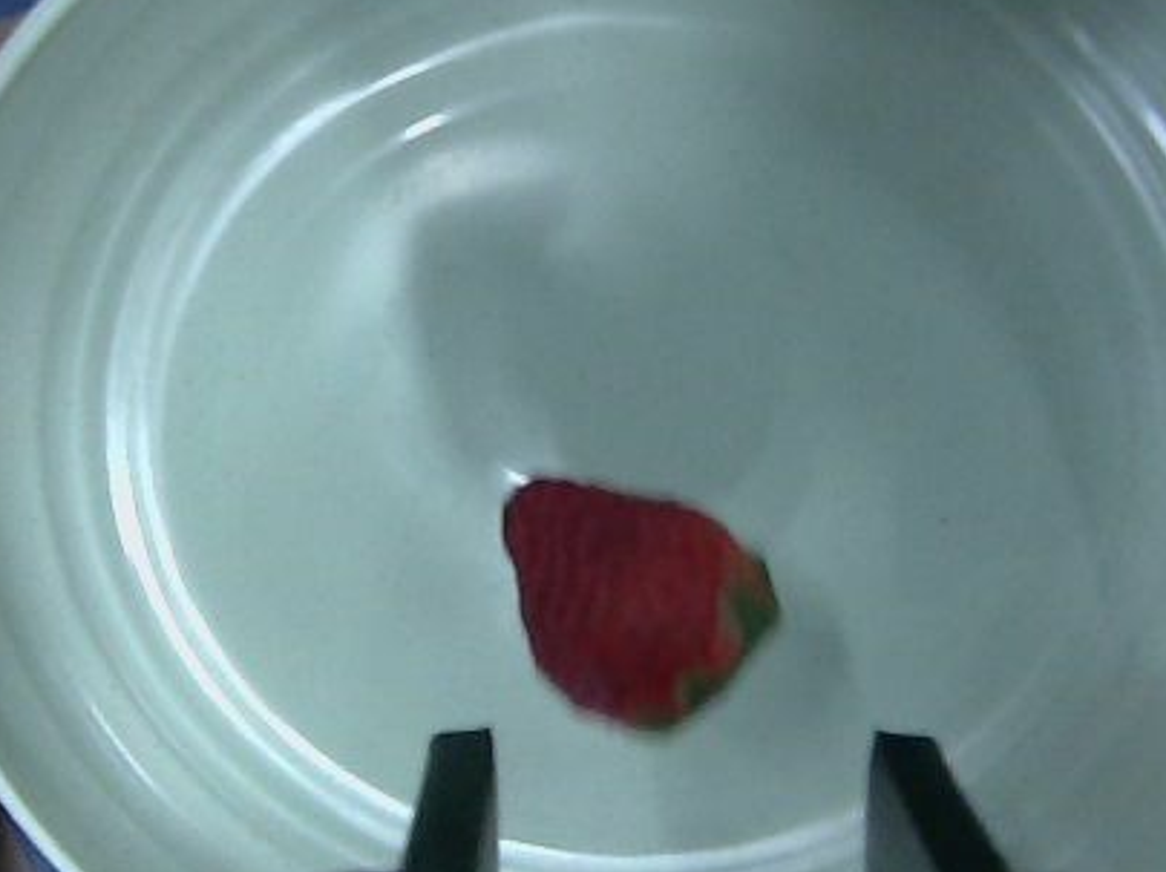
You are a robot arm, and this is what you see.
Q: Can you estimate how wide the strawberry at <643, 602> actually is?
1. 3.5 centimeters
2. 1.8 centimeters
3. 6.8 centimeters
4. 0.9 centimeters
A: 1
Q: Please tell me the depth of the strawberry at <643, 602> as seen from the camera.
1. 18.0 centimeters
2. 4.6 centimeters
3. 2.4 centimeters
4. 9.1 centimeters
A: 1
